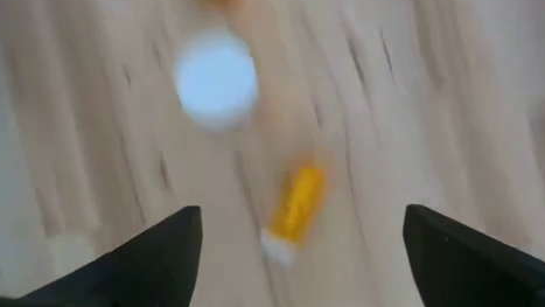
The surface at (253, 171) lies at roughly 0.269 meters from the camera.
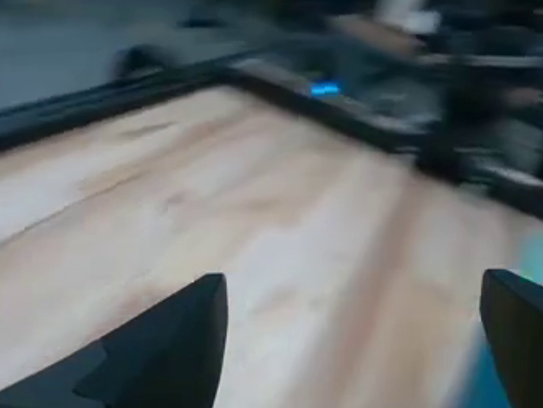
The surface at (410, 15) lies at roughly 2.400 meters from the camera.
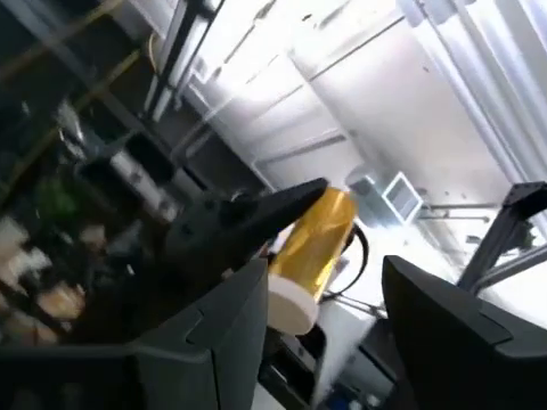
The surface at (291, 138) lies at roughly 3.244 meters from the camera.
